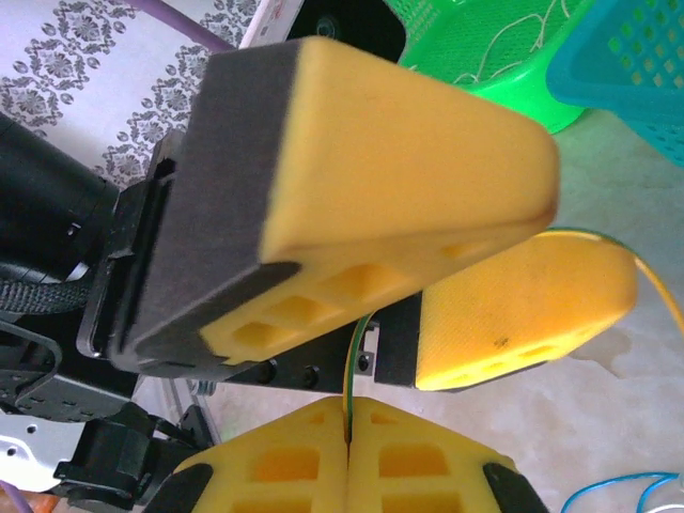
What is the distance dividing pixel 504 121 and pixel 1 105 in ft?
2.213

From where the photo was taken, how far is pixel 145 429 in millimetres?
400

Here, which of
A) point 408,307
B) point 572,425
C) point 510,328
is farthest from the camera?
point 572,425

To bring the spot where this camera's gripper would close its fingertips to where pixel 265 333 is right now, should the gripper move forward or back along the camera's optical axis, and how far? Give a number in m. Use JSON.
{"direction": "back", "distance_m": 0.022}

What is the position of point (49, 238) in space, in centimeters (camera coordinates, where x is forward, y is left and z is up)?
(13.5, 9.5, 0.7)

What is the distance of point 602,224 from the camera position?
0.946ft

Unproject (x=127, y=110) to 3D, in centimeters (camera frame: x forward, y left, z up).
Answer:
(59.3, 30.5, 21.4)

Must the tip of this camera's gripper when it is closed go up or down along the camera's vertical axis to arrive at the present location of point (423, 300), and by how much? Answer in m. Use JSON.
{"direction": "up", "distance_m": 0.023}

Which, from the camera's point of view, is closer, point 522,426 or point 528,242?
point 528,242

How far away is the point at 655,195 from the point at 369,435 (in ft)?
0.965

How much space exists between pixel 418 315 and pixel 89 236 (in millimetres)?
115

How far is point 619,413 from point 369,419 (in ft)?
0.711

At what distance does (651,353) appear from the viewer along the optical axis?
0.761 feet

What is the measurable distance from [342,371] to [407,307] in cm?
2.8

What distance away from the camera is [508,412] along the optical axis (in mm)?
269

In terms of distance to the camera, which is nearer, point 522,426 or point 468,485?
point 468,485

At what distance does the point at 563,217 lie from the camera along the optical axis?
0.312 m

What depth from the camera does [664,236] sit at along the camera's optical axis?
0.844 feet

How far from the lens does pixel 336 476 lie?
2.39 inches

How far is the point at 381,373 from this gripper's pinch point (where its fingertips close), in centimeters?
4.4

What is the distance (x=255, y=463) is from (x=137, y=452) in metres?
0.388

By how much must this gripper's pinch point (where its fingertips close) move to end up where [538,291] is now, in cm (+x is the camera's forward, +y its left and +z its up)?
(1.1, -4.8, 2.8)

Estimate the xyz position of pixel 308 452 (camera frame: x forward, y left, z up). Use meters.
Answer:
(0.069, 0.006, -0.032)

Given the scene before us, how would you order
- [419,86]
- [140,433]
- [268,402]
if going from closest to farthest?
[419,86] < [140,433] < [268,402]

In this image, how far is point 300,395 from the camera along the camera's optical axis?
412 millimetres

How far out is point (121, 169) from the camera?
61.0 centimetres

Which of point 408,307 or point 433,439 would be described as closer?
point 433,439
